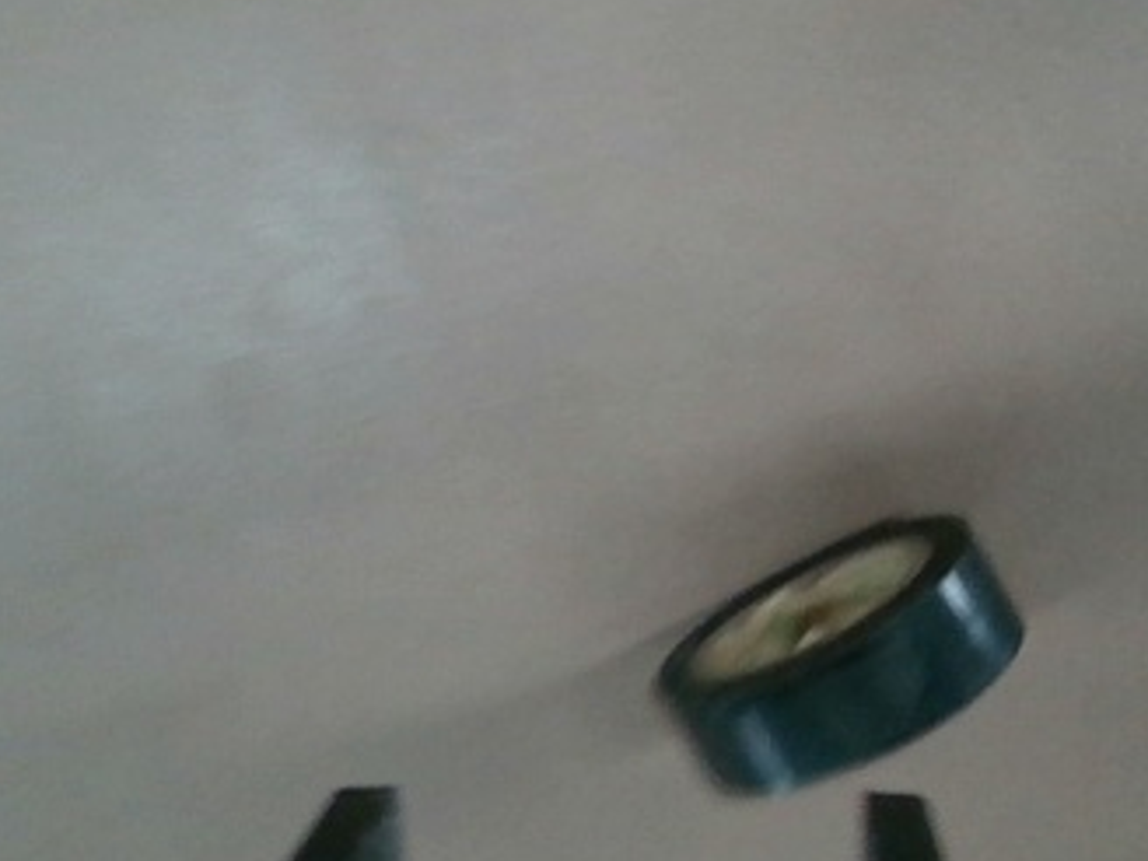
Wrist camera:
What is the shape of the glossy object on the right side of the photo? It is shaped like a short, ring-like cylinder.
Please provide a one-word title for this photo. Tape
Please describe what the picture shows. The picture shows a dark, glossy roll of what appears to be tape resting on a plain greyish surface, with two dark gripper tips visible at the bottom edge.
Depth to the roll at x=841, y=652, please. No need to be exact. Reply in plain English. 8 inches or so.
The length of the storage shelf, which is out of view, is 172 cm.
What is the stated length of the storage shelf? The stated length of the storage shelf is 172 cm.
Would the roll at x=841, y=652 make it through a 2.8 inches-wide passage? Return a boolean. True
